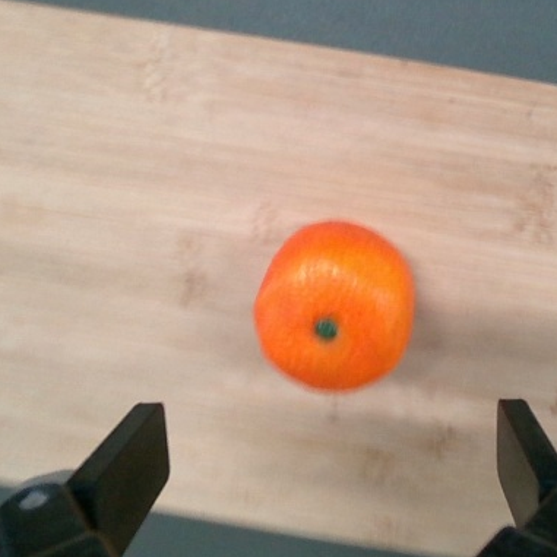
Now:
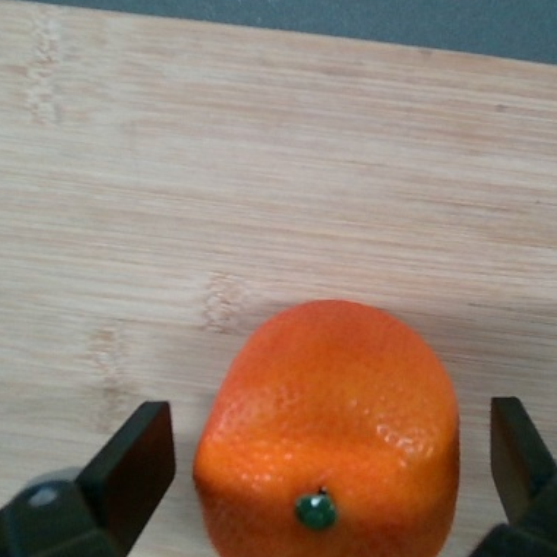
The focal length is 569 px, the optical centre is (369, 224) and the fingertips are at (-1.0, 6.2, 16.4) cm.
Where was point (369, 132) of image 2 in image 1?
[365, 114]
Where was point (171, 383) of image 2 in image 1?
[229, 277]
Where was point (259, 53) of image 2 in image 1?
[296, 60]
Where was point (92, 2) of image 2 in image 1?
[184, 20]
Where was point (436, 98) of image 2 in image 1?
[410, 94]
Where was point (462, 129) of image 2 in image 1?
[426, 114]
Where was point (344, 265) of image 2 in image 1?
[345, 201]
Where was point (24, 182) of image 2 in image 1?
[139, 140]
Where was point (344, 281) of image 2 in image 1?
[345, 211]
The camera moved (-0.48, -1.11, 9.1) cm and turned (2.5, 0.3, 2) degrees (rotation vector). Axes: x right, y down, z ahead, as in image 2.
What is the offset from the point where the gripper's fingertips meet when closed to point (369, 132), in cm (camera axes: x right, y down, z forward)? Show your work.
In image 1: (365, 114)
Lens distortion: small, but the point shifts too little to triangulate reliably
Estimated depth ≈ 16.7 cm
Right of the camera = (x - centre x) · depth / focal length = (369 - 369) · 16.7 / 569 = 0.0 cm
Down from the camera = (y - centre y) · depth / focal length = (132 - 224) · 16.7 / 569 = -2.7 cm
From the fingertips = (right, down, depth) - fingertips = (0.0, -2.7, 16.7) - (-1.0, 6.2, 16.4) = (1.0, -8.9, 0.3) cm
Is that point where the fingertips would close? no
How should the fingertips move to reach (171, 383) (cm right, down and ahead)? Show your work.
In image 1: (229, 277)
Lens distortion: small
With the camera's turn undone = (229, 277) rotated by (-2.5, -0.3, -2) degrees = (227, 307)
Parallax in y = 307 - 383 = -76 px
Pixels from centre = 307 - 224 = 83 px
Depth = (focal length · move down - pixels from centre · move ahead) / parallax = (569 · (-1.11) - 83 · 9.1) / (-76) = (-631.59 - 755.3) / (-76) = -1386.89 / (-76) = 18.2 cm
Right of the camera = (x - centre x) · depth / focal length = (171 - 369) · 18.2 / 569 = -6.3 cm
Down from the camera = (y - centre y) · depth / focal length = (383 - 224) · 18.2 / 569 = 5.1 cm
From the fingertips = (right, down, depth) - fingertips = (-6.3, 5.1, 18.2) - (-1.0, 6.2, 16.4) = (-5.3, -1.1, 1.8) cm
Is that point where the fingertips would close? no
